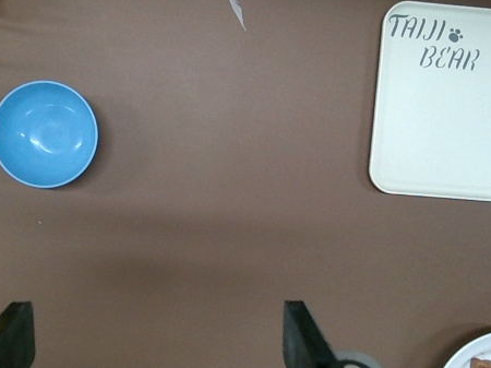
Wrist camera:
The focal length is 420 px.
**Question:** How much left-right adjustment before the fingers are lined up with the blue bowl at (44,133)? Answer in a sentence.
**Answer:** I need to move sideways to line up with the blue bowl, and the move is 18.2 centimeters to the left.

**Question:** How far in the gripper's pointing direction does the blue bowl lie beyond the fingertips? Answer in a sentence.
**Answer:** The forward distance from the fingertips along the gripper's axis to the blue bowl is 40.7 centimeters.

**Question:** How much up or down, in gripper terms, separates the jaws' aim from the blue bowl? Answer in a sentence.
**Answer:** On the wrist cam picture, the blue bowl is away from where the fingers aim, vertically, by 4.8 centimeters up.

